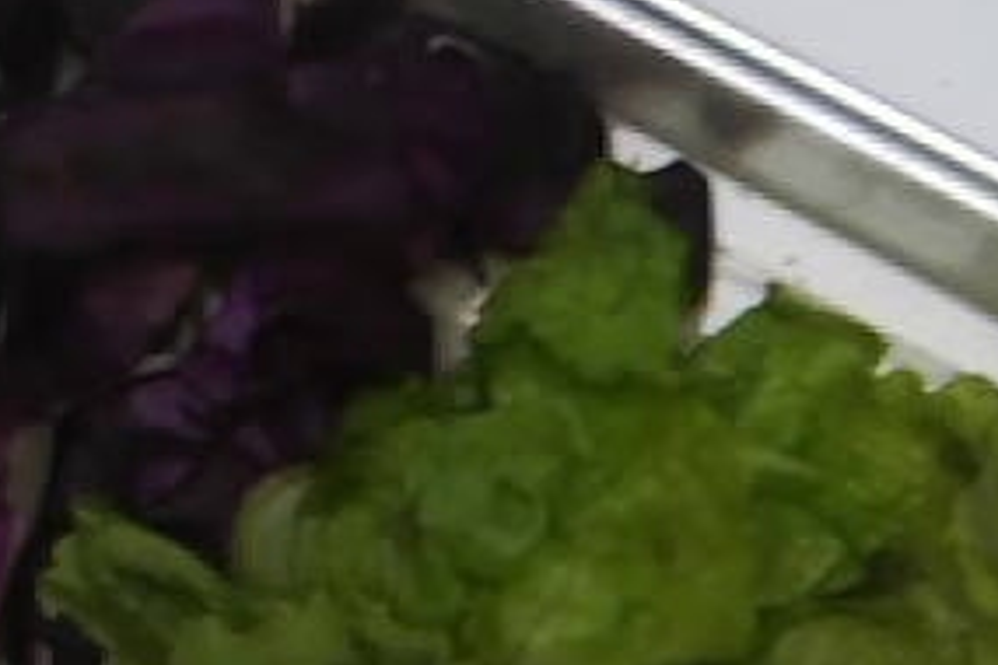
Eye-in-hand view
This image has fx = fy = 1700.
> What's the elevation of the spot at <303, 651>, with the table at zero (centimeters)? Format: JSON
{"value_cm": 4}
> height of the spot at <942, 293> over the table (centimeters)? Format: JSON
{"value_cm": 0}
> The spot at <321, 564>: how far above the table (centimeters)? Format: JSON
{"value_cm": 3}
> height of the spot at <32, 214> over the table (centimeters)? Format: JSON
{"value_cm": 3}
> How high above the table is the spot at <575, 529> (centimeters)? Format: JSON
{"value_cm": 4}
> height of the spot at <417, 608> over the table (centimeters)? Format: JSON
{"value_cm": 3}
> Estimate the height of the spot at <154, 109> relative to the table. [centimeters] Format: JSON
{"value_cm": 3}
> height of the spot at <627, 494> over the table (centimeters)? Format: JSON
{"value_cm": 4}
